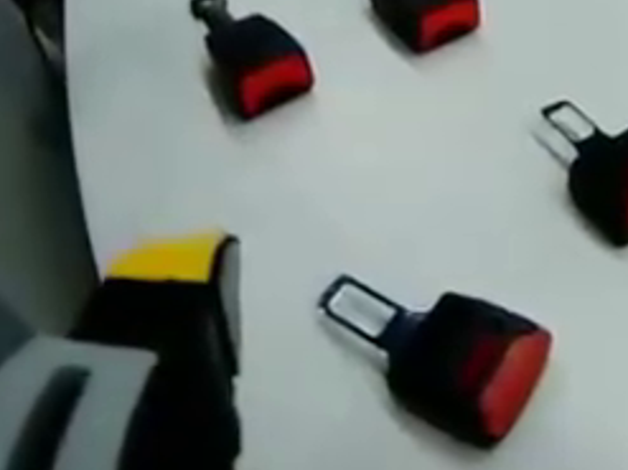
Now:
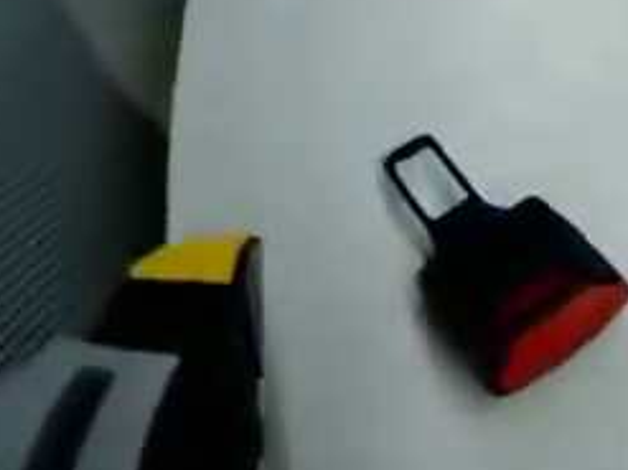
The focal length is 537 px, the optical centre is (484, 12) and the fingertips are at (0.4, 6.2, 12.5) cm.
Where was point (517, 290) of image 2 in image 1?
[465, 358]
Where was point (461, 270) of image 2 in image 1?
[412, 361]
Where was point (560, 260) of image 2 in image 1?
[489, 327]
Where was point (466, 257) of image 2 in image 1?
[412, 351]
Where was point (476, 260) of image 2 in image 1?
[420, 350]
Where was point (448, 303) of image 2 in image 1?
[412, 392]
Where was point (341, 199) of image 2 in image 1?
[294, 343]
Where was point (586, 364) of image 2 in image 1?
[539, 403]
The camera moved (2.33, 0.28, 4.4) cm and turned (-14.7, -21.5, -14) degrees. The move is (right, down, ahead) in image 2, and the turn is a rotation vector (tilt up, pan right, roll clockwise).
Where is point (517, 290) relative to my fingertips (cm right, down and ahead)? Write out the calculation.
Same point in image 1: (465, 358)
Lens distortion: too large to triangulate
Estimated depth ≈ 12.9 cm
Right of the camera ≈ 0.9 cm
Down from the camera ≈ 7.4 cm
Offset = (right, down, depth) − fingertips = (0.9, 7.4, 12.9) − (0.4, 6.2, 12.5) = (0.5, 1.2, 0.4) cm
Between the fingers? maybe
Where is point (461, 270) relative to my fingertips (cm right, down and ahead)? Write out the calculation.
Same point in image 1: (412, 361)
Lens distortion: too large to triangulate
Estimated depth ≈ 13.9 cm
Right of the camera ≈ -0.6 cm
Down from the camera ≈ 7.3 cm
Offset = (right, down, depth) − fingertips = (-0.6, 7.3, 13.9) − (0.4, 6.2, 12.5) = (-1.0, 1.1, 1.4) cm
Between the fingers? maybe
